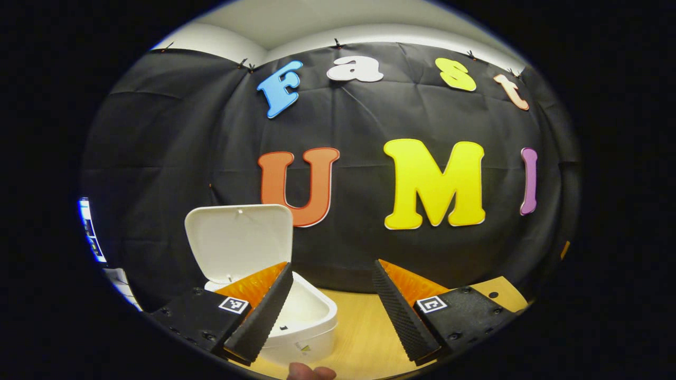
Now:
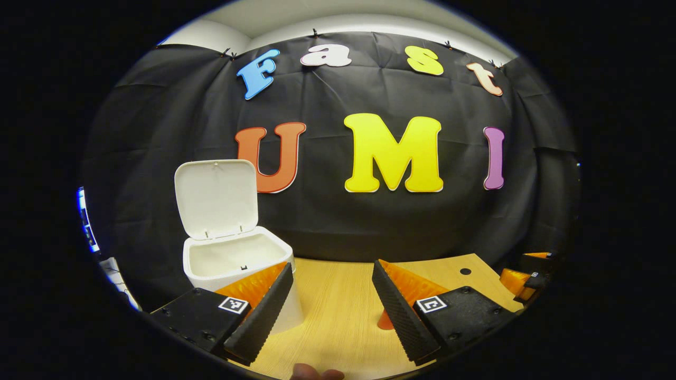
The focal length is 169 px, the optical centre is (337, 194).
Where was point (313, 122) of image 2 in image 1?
[347, 147]
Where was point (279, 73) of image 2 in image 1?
[304, 88]
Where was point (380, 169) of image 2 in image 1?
[423, 203]
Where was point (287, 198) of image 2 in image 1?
[318, 232]
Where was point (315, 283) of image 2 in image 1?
[345, 317]
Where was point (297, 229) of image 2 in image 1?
[329, 266]
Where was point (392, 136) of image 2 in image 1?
[437, 165]
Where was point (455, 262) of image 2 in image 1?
[486, 287]
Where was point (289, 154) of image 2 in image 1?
[321, 185]
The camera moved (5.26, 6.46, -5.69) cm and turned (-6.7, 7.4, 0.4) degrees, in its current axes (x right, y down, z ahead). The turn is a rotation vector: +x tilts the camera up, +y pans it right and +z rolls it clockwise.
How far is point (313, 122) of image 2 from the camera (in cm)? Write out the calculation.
In image 1: (347, 147)
Lens distortion: too large to triangulate
Estimated depth ≈ 54.5 cm
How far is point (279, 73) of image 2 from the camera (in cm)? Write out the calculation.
In image 1: (304, 88)
Lens distortion: too large to triangulate
Estimated depth ≈ 53.0 cm
